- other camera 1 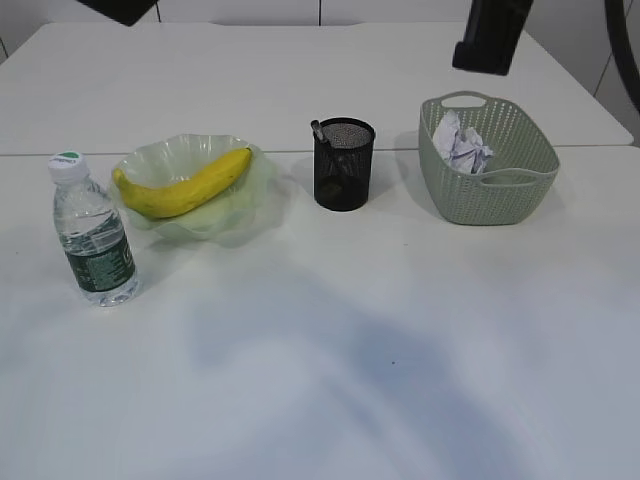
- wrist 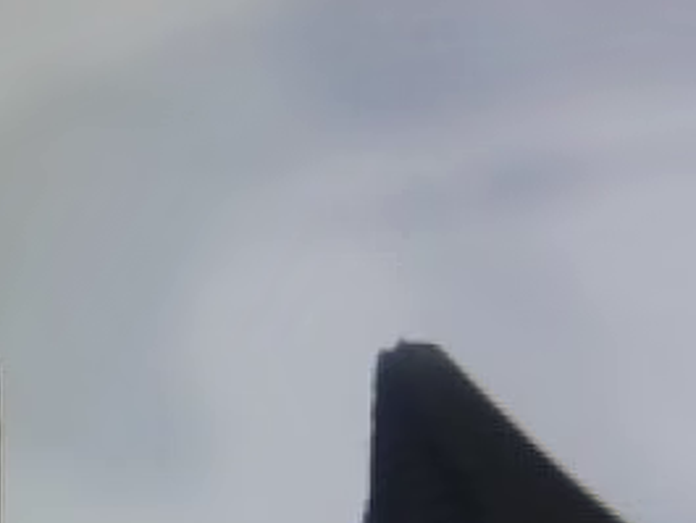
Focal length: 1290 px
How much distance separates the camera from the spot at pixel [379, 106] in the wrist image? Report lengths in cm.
That's 51 cm.
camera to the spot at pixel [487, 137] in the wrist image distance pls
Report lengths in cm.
Somewhere near 50 cm.
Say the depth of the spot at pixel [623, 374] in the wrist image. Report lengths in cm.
Roughly 49 cm from the viewpoint.
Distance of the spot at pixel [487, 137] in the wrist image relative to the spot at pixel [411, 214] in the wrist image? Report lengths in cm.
Around 4 cm.
